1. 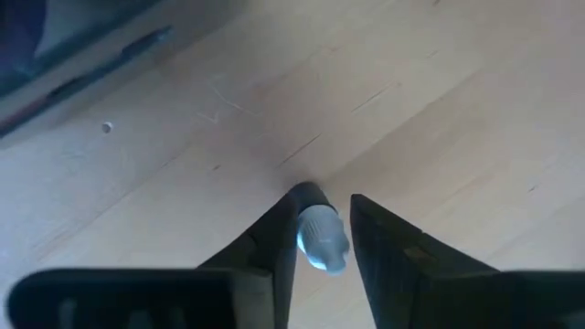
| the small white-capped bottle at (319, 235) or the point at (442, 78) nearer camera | the small white-capped bottle at (319, 235) |
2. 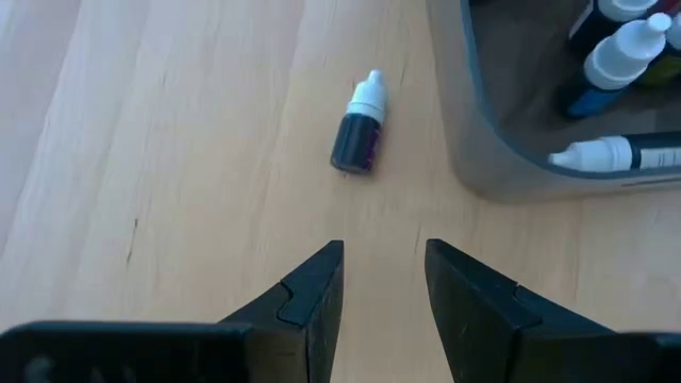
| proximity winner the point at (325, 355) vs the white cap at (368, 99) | the point at (325, 355) |
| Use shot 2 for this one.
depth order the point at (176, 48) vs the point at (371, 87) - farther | the point at (176, 48) |
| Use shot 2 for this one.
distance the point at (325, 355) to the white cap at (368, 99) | 113 mm |
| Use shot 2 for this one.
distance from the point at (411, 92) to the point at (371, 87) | 22 mm |
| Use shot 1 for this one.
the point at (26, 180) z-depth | 114 mm |
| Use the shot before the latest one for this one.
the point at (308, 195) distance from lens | 127 mm |
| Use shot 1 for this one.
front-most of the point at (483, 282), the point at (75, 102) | the point at (483, 282) |
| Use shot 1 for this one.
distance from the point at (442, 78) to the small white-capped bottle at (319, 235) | 87 mm |
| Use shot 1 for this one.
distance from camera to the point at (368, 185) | 138 mm |
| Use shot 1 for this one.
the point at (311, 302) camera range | 151 mm |
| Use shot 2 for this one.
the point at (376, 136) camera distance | 155 mm |
